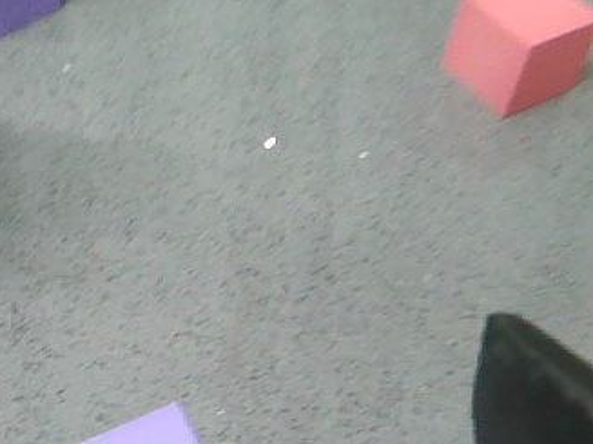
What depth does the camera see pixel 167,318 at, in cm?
approx. 46.8 cm
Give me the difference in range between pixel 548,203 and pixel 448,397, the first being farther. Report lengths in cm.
approx. 8.9 cm
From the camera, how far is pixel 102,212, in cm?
approx. 50.8 cm
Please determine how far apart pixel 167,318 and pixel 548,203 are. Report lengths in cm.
approx. 23.7 cm
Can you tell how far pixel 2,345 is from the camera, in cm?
approx. 44.7 cm
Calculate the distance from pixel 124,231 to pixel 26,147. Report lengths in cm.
approx. 9.0 cm
